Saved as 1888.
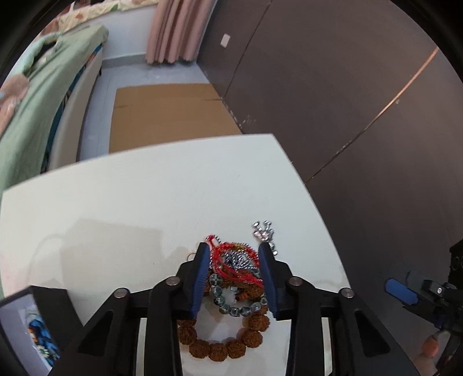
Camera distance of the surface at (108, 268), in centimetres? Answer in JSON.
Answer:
{"result_cm": 12.4}
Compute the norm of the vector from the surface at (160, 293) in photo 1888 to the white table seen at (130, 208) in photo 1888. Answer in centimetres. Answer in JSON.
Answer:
{"result_cm": 11.6}
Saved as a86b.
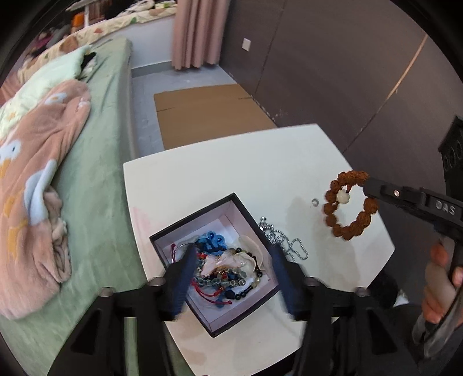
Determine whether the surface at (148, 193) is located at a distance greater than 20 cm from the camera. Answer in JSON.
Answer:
{"result": true}
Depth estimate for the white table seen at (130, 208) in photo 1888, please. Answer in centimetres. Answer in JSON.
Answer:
{"result_cm": 15.6}
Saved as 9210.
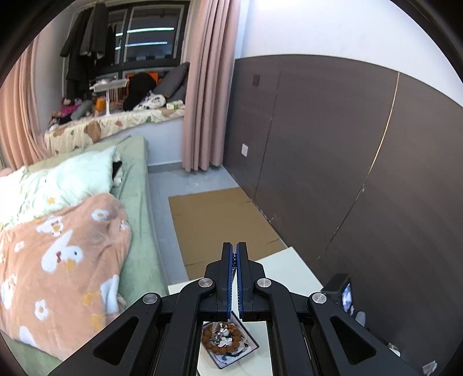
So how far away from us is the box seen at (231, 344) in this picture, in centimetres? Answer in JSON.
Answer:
{"result_cm": 32.2}
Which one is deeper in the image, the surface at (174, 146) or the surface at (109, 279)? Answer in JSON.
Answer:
{"result": "surface at (174, 146)"}
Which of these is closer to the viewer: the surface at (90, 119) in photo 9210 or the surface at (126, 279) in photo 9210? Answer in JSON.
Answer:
{"result": "surface at (126, 279) in photo 9210"}
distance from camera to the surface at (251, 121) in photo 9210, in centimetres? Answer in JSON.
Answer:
{"result_cm": 134.6}
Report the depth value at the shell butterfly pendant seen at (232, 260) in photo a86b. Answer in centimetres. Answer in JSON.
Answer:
{"result_cm": 20.0}
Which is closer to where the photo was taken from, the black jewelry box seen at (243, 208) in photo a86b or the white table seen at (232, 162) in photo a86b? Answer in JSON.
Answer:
{"result": "black jewelry box"}
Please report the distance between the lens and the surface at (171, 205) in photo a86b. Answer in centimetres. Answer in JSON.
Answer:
{"result_cm": 24.1}
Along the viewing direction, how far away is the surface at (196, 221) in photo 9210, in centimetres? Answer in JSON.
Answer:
{"result_cm": 129.8}
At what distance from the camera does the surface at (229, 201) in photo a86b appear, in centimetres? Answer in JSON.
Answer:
{"result_cm": 20.7}
